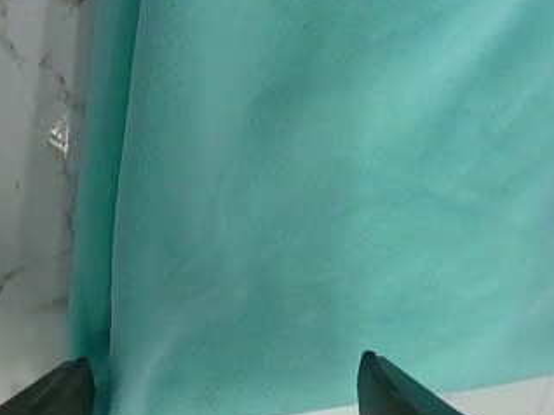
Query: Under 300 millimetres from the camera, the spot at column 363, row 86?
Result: Yes
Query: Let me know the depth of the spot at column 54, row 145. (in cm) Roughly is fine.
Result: 14 centimetres
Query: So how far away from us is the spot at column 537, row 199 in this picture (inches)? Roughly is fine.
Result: 9 inches
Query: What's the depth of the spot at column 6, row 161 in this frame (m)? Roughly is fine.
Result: 0.14 metres
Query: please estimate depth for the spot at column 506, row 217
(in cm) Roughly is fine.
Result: 22 centimetres
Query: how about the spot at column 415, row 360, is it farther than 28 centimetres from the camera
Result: No
